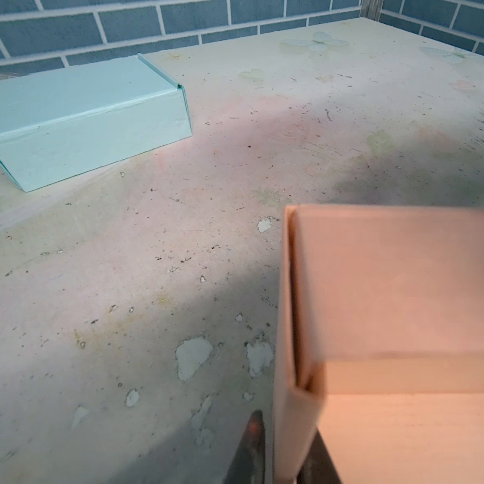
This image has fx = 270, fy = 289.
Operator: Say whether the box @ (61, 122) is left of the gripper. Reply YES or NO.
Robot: YES
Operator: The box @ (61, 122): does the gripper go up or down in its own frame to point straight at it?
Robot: up
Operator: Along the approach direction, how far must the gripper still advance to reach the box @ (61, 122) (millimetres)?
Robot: 175 millimetres
